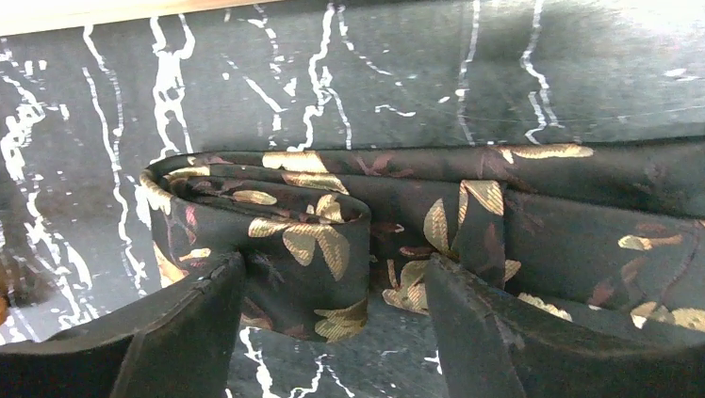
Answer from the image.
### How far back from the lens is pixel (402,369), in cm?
roughly 18 cm

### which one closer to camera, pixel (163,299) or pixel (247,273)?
pixel (163,299)

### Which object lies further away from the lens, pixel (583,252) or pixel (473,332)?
pixel (583,252)

